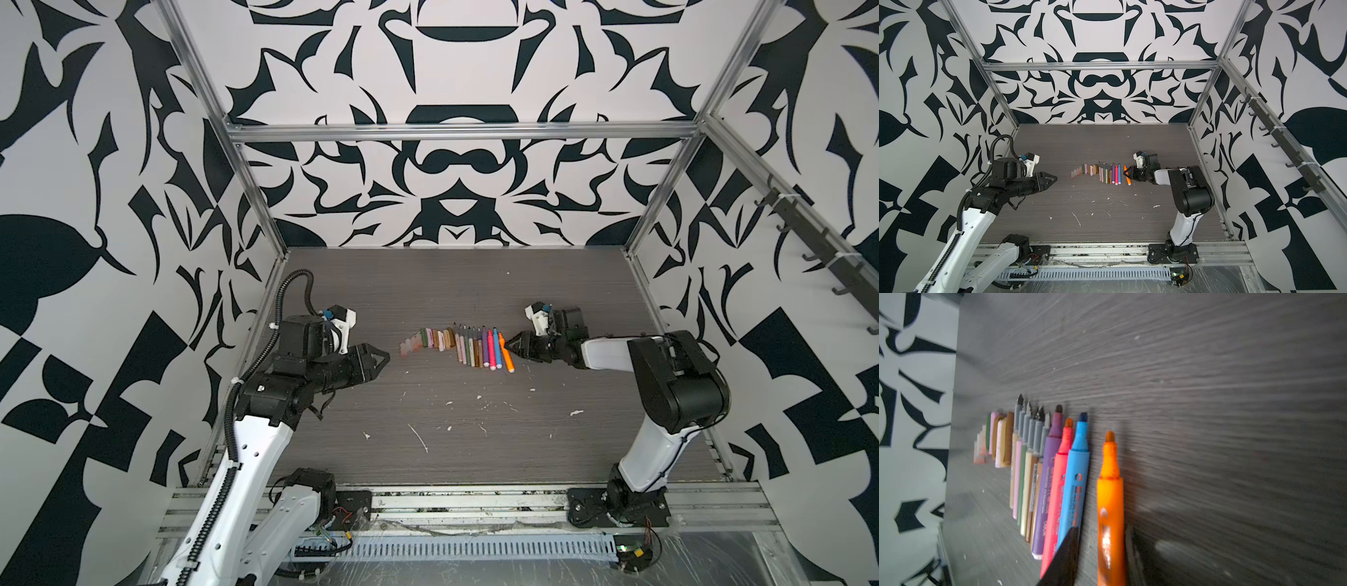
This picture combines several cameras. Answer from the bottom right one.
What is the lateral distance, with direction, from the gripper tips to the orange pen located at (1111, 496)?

right by 0.005 m

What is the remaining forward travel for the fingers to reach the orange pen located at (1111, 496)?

0.005 m

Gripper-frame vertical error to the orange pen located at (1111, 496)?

up by 0.022 m

